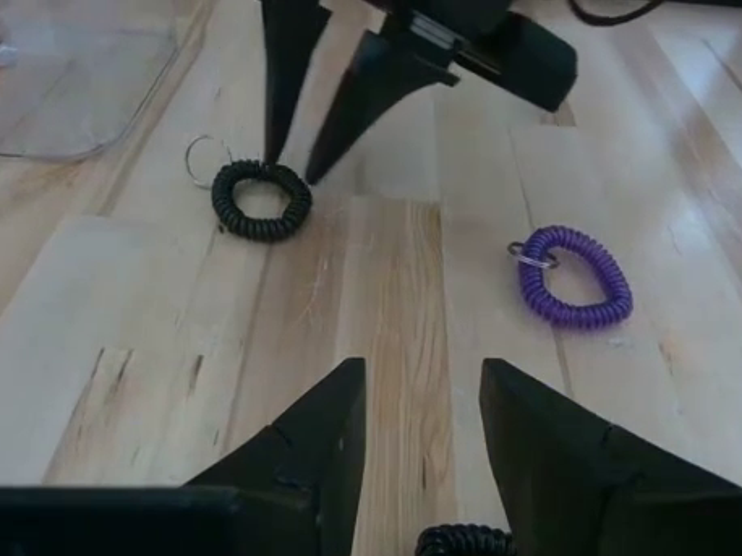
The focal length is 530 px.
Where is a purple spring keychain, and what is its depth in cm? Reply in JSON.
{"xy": [567, 315], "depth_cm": 21.2}
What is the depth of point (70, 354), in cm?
19.3
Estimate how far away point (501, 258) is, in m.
0.239
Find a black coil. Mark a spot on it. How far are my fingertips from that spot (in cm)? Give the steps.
Where the fingertips would meet: pixel (428, 385), depth: about 11.0 cm
Black coil: pixel (269, 230), depth: about 23.4 cm
Forward = object depth - fingertip depth = 23.4 - 11.0 = 12.4 cm
Right of the fingertips: about -5.9 cm
Down from the fingertips: about -4.7 cm
Total distance = sqrt(forward^2 + right^2 + down^2) = sqrt(12.4^2 + (-5.9)^2 + (-4.7)^2) = 14.5 cm
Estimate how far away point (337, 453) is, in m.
0.069
